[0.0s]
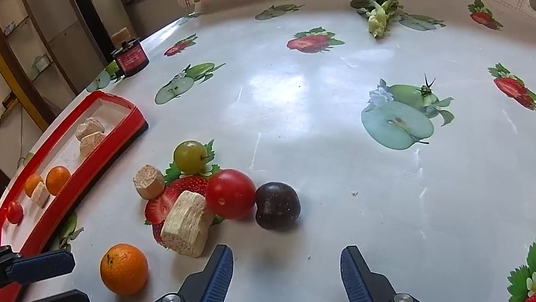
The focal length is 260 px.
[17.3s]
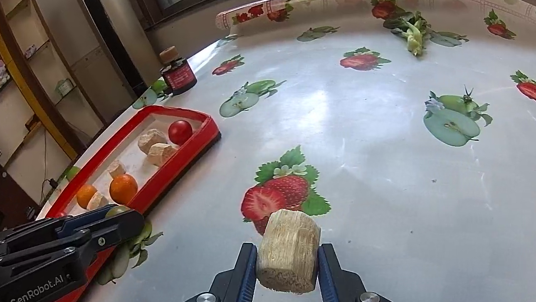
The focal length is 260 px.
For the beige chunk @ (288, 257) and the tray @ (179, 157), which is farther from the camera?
The tray.

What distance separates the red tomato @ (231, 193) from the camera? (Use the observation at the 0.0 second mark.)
About 14.4 cm.

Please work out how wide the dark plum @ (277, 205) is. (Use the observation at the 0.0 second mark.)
About 2.5 cm.

